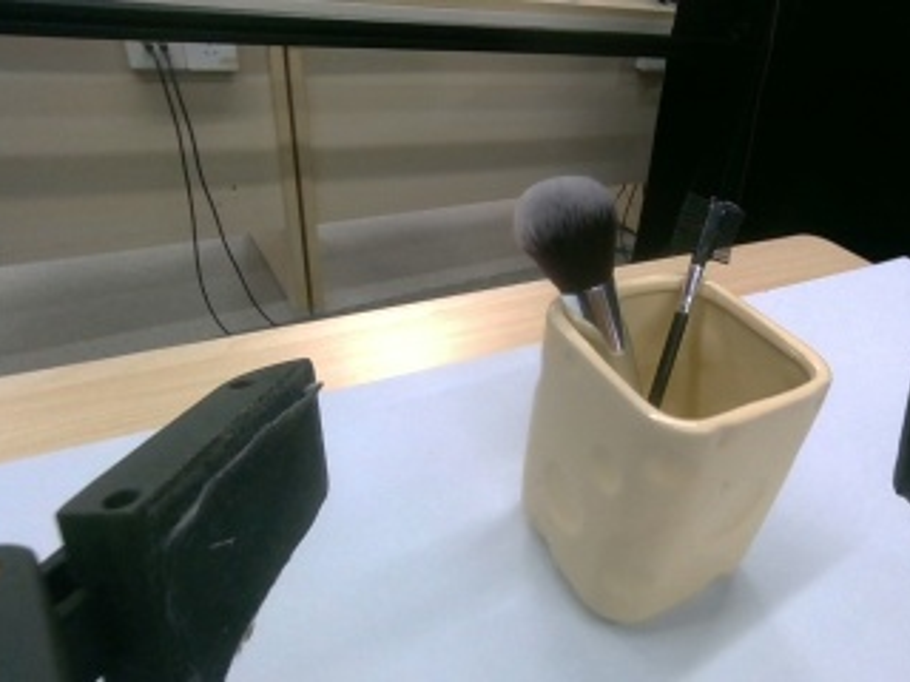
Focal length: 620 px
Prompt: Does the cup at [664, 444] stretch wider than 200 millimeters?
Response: nope

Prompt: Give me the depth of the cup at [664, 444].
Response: The cup at [664, 444] sits about 18.0 centimeters away.

